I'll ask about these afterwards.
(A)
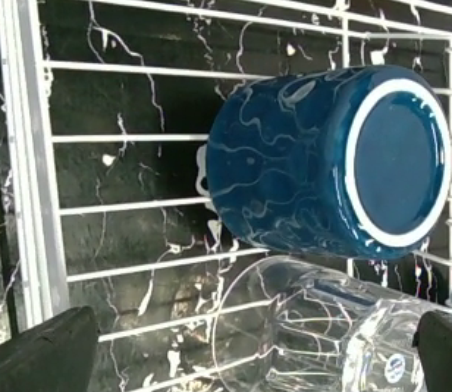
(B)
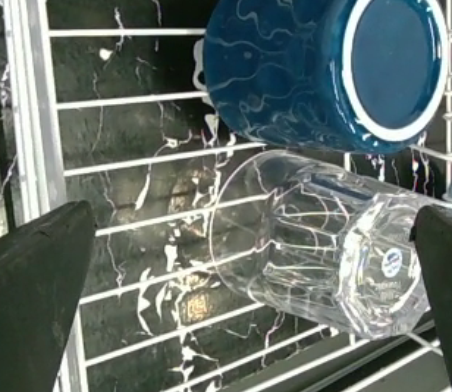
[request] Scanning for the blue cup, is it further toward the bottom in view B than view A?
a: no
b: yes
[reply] a
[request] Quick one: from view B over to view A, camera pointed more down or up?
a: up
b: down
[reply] a
